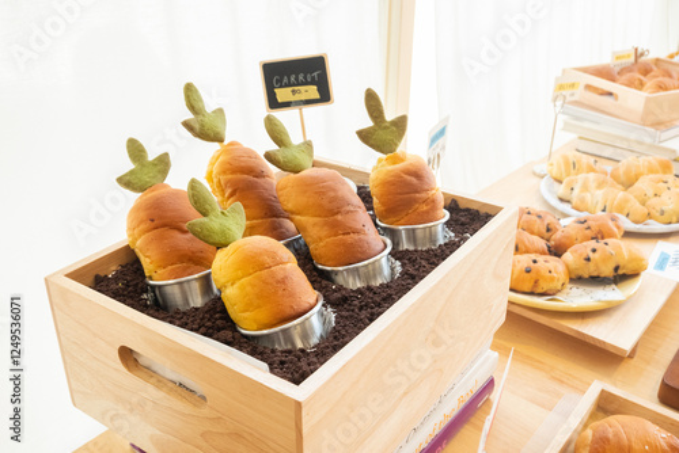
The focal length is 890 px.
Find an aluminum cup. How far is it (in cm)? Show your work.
Pixel: (296, 330)
Edges: (251, 341), (333, 319)
Size in the image = sqrt((333 - 251)**2 + (341 - 319)**2) = 85 px
True size ~ 6.6 cm
Depth = focal length * true size / size in the image = 890 * 6.6 / 85 = 69.1 cm
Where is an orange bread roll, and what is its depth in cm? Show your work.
Pixel: (329, 217)
Edges: (292, 174), (365, 258)
Size in the image = sqrt((365 - 292)**2 + (258 - 174)**2) = 111 px
True size ~ 9.6 cm
Depth = focal length * true size / size in the image = 890 * 9.6 / 111 = 77.0 cm
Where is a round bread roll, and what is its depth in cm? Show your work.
Pixel: (261, 284)
Edges: (219, 250), (303, 313)
Size in the image = sqrt((303 - 219)**2 + (313 - 250)**2) = 105 px
True size ~ 8.2 cm
Depth = focal length * true size / size in the image = 890 * 8.2 / 105 = 69.5 cm
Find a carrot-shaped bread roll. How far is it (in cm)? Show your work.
Pixel: (238, 172)
Edges: (184, 87), (283, 239)
Size in the image = sqrt((283 - 184)**2 + (239 - 87)**2) = 181 px
True size ~ 16.2 cm
Depth = focal length * true size / size in the image = 890 * 16.2 / 181 = 79.7 cm
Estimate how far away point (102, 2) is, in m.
1.071
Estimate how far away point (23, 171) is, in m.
1.061
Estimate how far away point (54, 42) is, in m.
1.038
